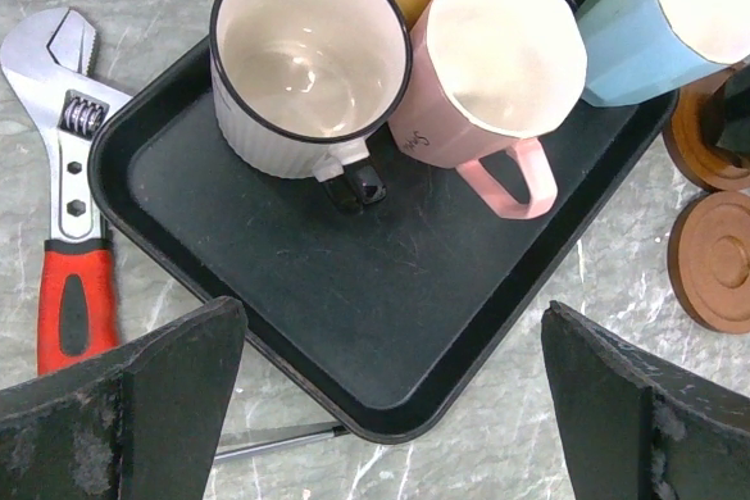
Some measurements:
How far is the blue cup at pixel [672, 22] from my fingertips?
(a) 3.3 inches (b) 9.4 inches (c) 5.6 inches (d) 2.0 inches
(b) 9.4 inches
Ignoring left-right and up-down, how far ahead of the fingers along the tool axis is the red-handled wrench?
(a) 64.8 inches (b) 30.4 inches (c) 14.3 inches (d) 6.7 inches
(d) 6.7 inches
Would a 10 inches advance of the TCP along its approach vector fall short of the black tray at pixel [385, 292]?
(a) No (b) Yes
(a) No
Sideways adjustment for the black tray?
Left: 0.5 inches.
left or right of the jaws: the red-handled wrench
(a) left (b) right
(a) left
